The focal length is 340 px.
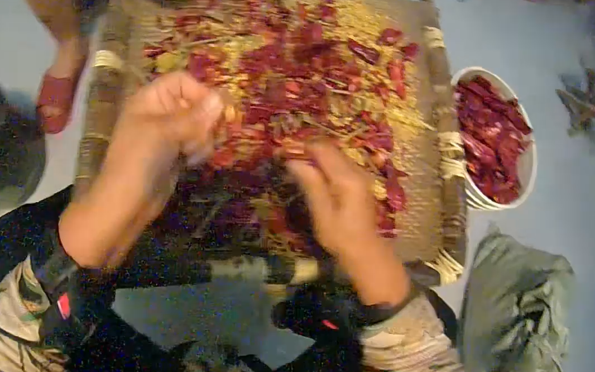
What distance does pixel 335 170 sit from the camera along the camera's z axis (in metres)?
0.314

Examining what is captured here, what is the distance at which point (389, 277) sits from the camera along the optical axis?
0.314 m

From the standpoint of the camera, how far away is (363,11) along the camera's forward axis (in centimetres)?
61.8

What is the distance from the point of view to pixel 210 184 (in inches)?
16.83

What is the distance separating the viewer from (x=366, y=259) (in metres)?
0.308

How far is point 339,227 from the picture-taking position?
1.008 ft

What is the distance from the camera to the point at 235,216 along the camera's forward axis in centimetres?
43.5

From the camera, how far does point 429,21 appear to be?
685 millimetres
